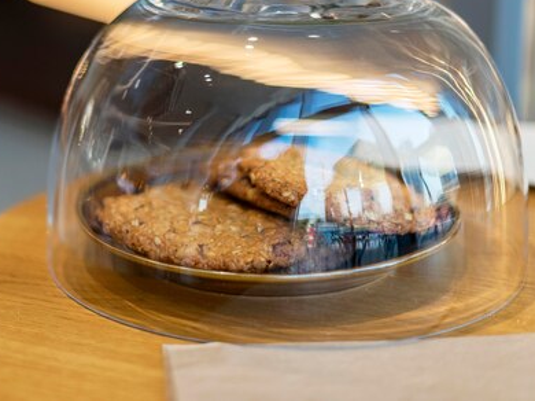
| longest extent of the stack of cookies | 6.3 inches |
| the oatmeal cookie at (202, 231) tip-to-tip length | 4.0 inches |
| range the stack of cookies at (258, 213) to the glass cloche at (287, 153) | 1.3 inches |
